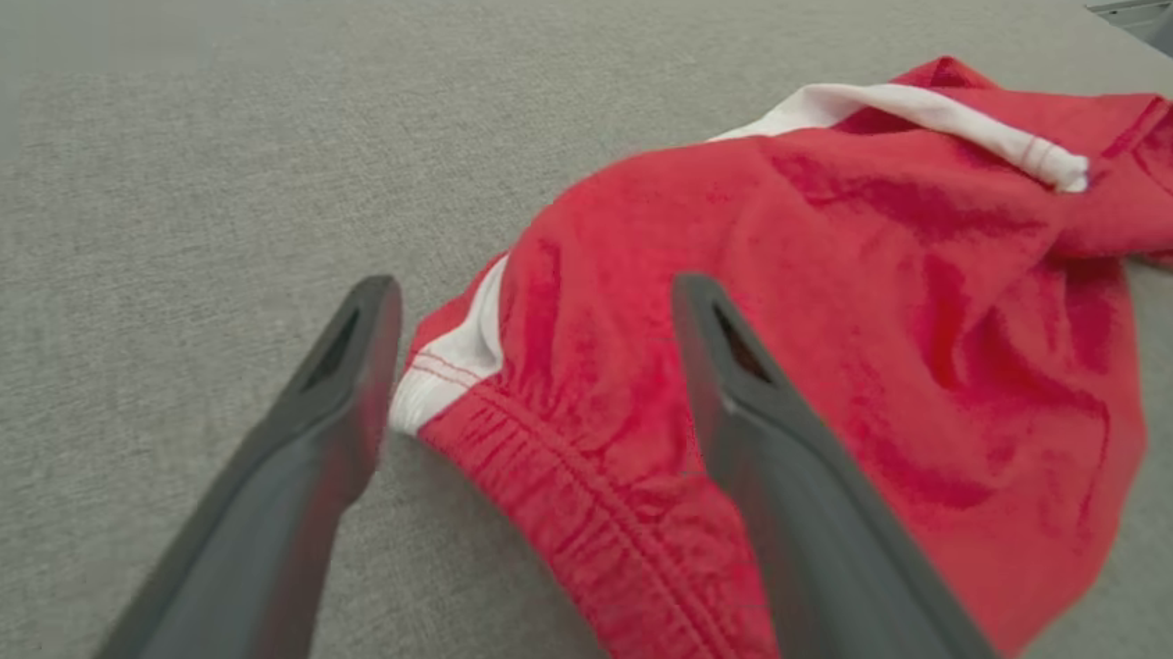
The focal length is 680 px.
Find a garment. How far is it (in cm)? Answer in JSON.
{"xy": [915, 252], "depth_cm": 19.5}
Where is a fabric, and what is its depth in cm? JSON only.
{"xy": [13, 269], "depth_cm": 18.8}
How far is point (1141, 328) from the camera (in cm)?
24.8
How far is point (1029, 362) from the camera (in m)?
0.187
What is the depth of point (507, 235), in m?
0.222
